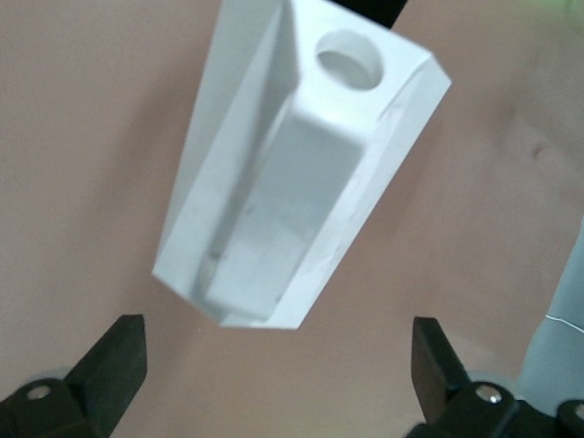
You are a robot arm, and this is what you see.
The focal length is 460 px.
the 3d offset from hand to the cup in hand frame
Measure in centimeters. Right by 0.5 centimeters, up by 6.8 centimeters, forward by 0.9 centimeters.
